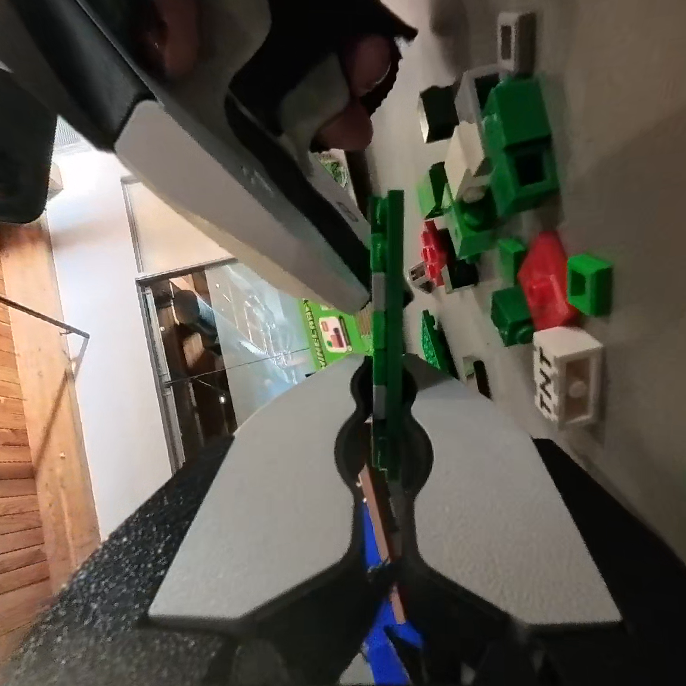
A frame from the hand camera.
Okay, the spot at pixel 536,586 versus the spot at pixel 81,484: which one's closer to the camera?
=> the spot at pixel 536,586
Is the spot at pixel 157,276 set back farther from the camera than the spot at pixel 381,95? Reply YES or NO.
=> YES
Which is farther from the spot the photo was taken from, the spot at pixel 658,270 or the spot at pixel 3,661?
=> the spot at pixel 3,661
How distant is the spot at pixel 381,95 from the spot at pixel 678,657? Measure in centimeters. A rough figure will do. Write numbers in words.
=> fifteen centimetres
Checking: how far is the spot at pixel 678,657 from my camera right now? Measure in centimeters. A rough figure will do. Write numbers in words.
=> five centimetres
